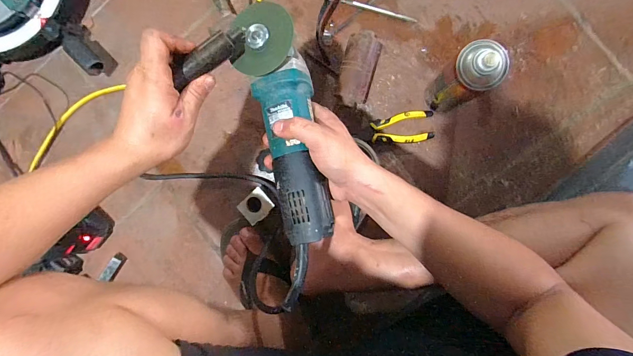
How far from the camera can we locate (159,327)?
11.78 inches

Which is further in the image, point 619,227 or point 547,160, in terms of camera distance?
point 547,160

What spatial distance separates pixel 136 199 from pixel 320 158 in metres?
0.512

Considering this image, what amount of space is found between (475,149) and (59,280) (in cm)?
63.1

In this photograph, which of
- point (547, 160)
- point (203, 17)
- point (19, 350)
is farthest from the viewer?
point (203, 17)

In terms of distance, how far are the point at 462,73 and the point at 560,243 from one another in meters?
0.239

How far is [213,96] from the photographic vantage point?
64.4cm

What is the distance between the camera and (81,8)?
66.4 centimetres

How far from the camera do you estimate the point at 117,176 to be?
1.044ft

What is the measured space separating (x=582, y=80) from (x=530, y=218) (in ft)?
1.076

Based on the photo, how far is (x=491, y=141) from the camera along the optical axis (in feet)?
1.965

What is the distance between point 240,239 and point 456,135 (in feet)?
1.508

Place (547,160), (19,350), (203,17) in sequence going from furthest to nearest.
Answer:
(203,17) → (547,160) → (19,350)

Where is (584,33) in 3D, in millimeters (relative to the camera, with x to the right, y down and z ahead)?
(467, -252, 554)

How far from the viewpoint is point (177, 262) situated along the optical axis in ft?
2.233

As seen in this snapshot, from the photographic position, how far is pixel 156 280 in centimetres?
68.5

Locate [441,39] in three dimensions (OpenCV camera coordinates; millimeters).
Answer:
(233, -257, 590)

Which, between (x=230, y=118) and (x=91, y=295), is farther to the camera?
(x=230, y=118)

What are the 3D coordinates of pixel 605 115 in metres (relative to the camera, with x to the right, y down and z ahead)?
(0.514, -0.110, 0.564)

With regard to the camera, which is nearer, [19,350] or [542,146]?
[19,350]

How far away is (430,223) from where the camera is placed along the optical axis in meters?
0.358

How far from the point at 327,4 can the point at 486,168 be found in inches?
16.65

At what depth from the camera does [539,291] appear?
1.045 ft
